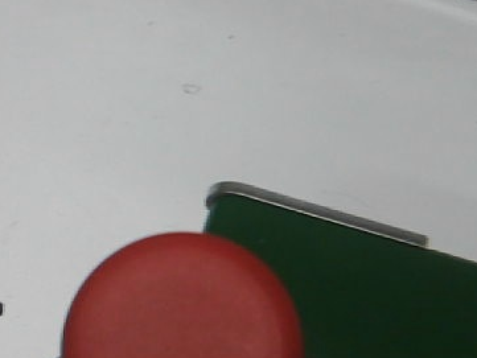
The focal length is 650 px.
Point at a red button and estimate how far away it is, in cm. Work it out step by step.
Location: (183, 356)
Endpoints: (62, 355), (303, 355)
Size in the image = 303 - 62 = 241 px
Physical size ≈ 3.9 cm
Depth = focal length * physical size / size in the image = 650 * 3.9 / 241 = 10.5 cm
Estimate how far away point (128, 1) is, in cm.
36.0
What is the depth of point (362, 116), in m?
0.339
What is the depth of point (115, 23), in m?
0.354
